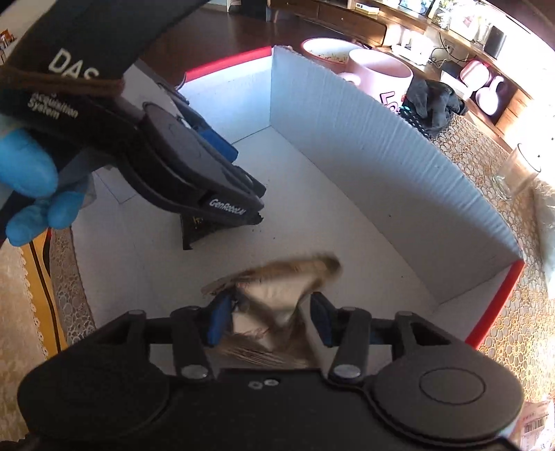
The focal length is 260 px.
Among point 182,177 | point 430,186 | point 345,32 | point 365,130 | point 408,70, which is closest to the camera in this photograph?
point 182,177

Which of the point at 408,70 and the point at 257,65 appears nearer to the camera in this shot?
the point at 257,65

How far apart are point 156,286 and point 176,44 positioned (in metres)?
2.25

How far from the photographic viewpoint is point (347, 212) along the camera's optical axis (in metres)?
0.24

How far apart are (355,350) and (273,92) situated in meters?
0.27

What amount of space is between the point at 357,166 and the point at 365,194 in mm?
27

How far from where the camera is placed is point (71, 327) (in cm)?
18.7

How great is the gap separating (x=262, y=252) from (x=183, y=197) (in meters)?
0.14

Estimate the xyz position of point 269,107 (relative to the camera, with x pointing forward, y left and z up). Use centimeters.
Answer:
(27.3, 0.4, 15.0)

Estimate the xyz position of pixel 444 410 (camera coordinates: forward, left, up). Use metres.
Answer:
(0.037, -0.037, -0.037)

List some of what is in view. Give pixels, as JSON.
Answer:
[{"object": "blue glove", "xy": [28, 180]}]

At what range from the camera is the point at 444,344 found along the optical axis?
0.215 ft

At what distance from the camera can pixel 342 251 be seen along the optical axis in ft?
0.74

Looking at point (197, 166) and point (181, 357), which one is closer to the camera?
point (181, 357)

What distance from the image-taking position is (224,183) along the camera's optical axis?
0.338 feet

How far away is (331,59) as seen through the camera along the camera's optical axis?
0.36 meters

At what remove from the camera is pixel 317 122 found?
0.745ft

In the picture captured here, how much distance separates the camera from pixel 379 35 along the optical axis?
116.5 cm
